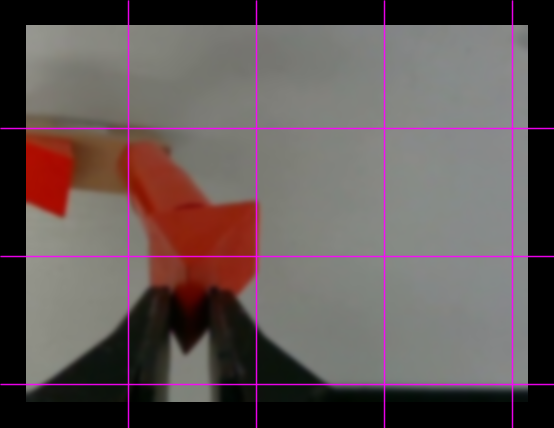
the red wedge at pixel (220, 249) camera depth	0.156m
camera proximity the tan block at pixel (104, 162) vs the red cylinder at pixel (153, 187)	The red cylinder
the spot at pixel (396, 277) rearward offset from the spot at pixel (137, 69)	0.112m
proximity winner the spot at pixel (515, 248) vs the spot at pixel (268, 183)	The spot at pixel (268, 183)
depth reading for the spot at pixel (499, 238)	0.438m
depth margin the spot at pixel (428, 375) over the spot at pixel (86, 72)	0.166m
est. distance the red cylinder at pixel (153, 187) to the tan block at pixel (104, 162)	0.065m
